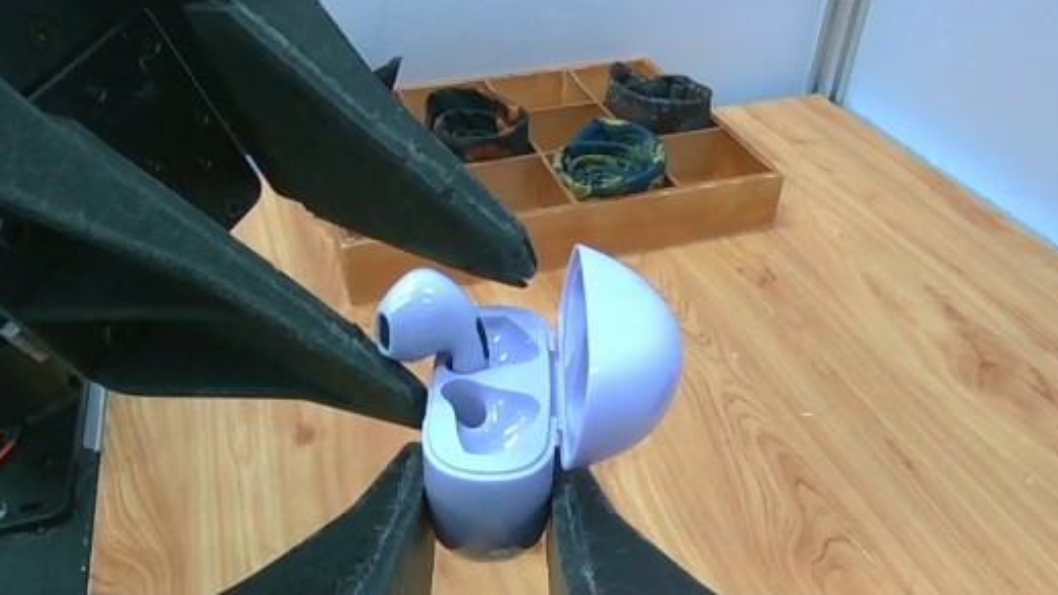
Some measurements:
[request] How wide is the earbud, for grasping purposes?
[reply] 1.7 cm
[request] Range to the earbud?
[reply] 12.7 cm
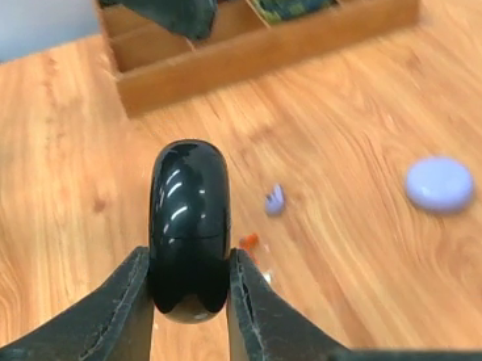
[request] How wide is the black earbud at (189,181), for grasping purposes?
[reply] 1.9 cm
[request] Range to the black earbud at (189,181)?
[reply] 12.5 cm
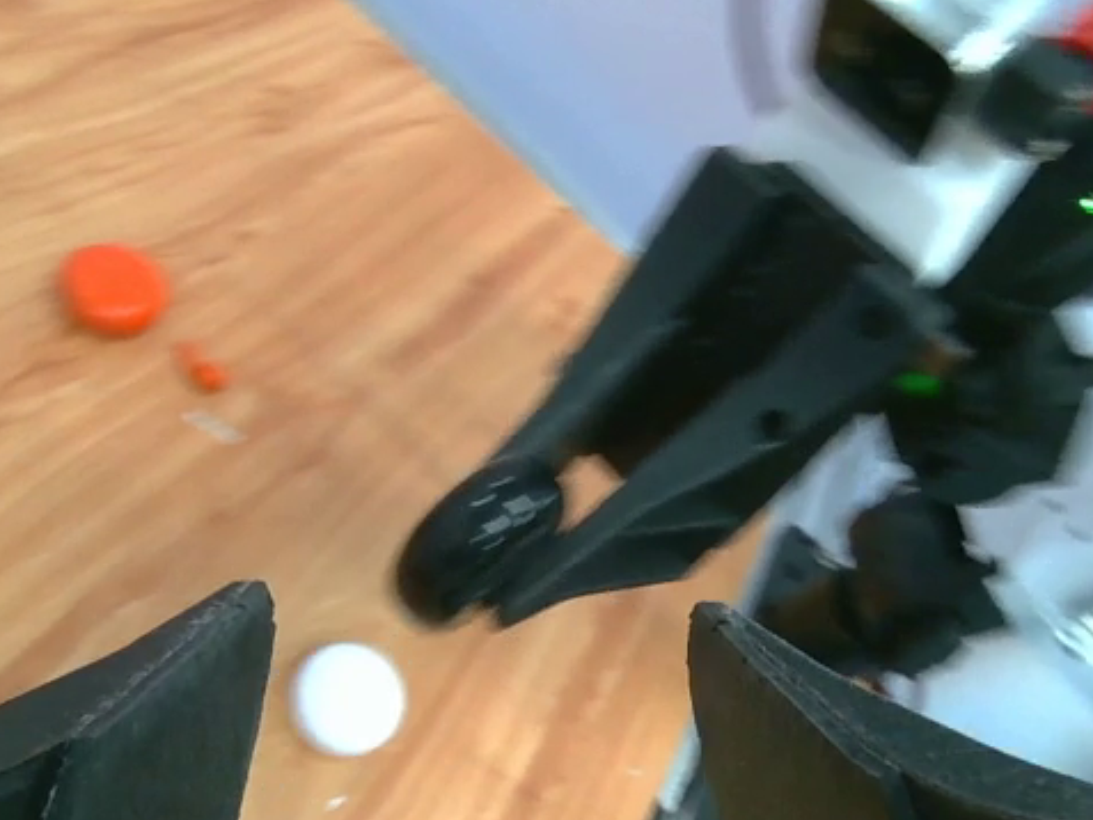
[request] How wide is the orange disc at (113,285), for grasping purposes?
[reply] 4.8 cm
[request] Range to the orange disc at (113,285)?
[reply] 42.4 cm
